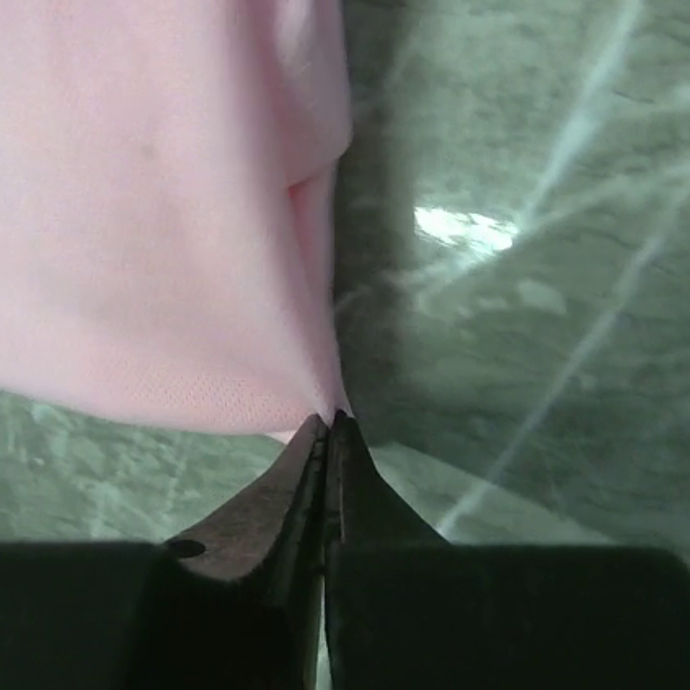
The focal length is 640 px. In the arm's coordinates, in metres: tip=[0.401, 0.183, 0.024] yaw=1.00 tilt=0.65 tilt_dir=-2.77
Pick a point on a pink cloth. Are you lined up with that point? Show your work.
Pink cloth: at (77, 157)
Where the gripper would land if it went straight down: (352, 410)
Offset right in the image ≈ -0.061 m
Offset up in the image ≈ 0.057 m
Image right, in the arm's axes = (cos(yaw), sin(yaw)) = (cos(1.00), sin(1.00)) = (0.540, 0.841)
Image up, in the arm's axes = (-sin(yaw), cos(yaw)) = (-0.841, 0.540)
Move = offset right · image right + offset up · image up = -0.061 · (0.540, 0.841) + 0.057 · (-0.841, 0.540) = (-0.081, -0.021) m
Target = tip + move = (0.401, 0.183) + (-0.081, -0.021) = (0.320, 0.162) m
Length of the move = √((-0.081)² + (-0.021)²) = 0.084 m
Lined up (within 0.02 m)? 0.084 ≥ 0.02, so no
